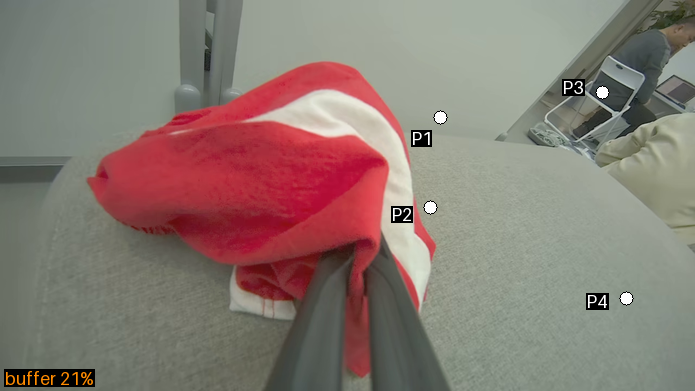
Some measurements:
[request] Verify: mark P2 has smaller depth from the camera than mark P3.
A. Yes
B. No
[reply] A
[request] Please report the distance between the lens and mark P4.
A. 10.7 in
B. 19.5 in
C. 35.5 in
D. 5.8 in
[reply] A
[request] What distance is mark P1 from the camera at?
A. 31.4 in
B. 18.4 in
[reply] A
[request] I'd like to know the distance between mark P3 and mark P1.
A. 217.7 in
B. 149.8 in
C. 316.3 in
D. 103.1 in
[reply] D
